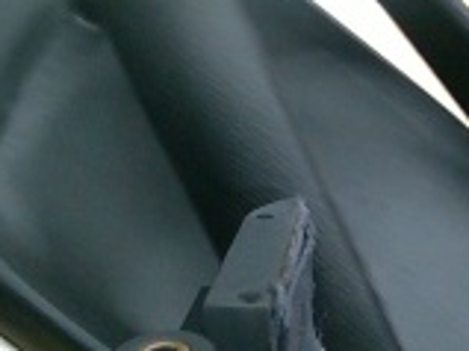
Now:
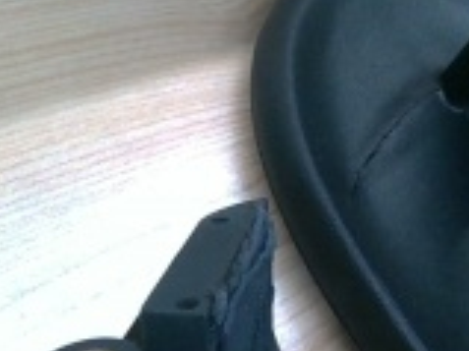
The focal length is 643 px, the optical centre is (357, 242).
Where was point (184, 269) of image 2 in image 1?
on the gripper
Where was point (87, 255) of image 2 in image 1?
out of view
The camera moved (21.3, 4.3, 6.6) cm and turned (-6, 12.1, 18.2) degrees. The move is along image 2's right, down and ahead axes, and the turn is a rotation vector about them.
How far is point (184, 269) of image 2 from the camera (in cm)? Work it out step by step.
Same point in image 1: it moves with the camera, so can't triangulate
Depth ≈ 8.4 cm
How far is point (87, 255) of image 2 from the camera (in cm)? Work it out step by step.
Same point in image 1: out of view, so can't triangulate
Depth ≈ 15.8 cm
